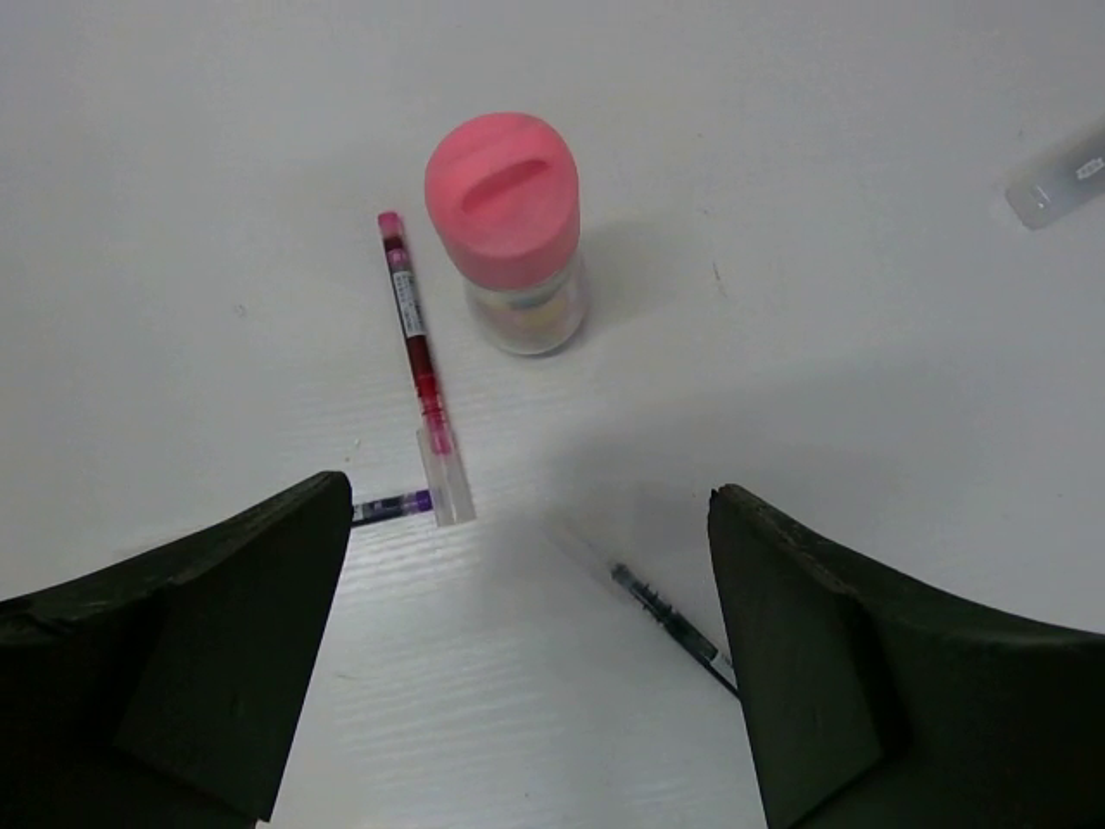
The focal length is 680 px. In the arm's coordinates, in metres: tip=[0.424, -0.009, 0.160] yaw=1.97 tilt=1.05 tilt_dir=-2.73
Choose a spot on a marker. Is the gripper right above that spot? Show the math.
Marker: at (416, 501)
Where the gripper would land: (548, 514)
Gap right in the image ≈ -0.056 m
Gap up in the image ≈ 0.005 m
Image right, in the arm's axes = (cos(yaw), sin(yaw)) = (cos(1.97), sin(1.97)) = (-0.389, 0.921)
Image up, in the arm's axes = (-sin(yaw), cos(yaw)) = (-0.921, -0.389)
Move = gap right × image right + gap up × image up = -0.056 × (-0.389, 0.921) + 0.005 × (-0.921, -0.389) = (0.017, -0.054) m
Target = tip + move = (0.424, -0.009) + (0.017, -0.054) = (0.441, -0.063) m
Length of the move = √(0.017² + (-0.054)²) = 0.057 m
Lined up (within 0.02 m)? 0.057 ≥ 0.02, so no
